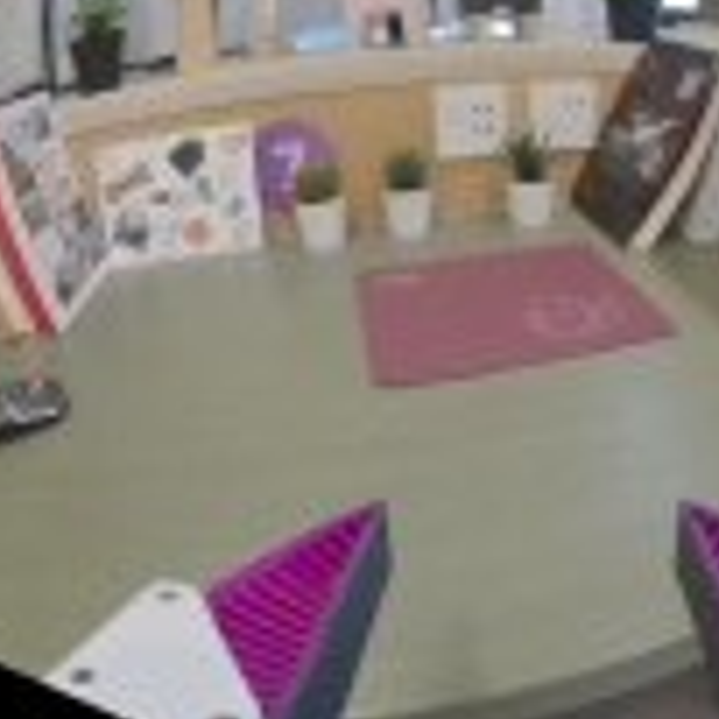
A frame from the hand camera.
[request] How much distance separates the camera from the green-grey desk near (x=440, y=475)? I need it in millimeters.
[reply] 393
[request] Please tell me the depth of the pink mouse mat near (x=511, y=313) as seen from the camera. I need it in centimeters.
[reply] 54.3
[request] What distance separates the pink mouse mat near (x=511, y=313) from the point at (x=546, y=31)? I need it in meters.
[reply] 0.530
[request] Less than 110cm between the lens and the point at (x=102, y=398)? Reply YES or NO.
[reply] YES
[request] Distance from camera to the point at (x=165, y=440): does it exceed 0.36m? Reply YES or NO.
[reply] YES
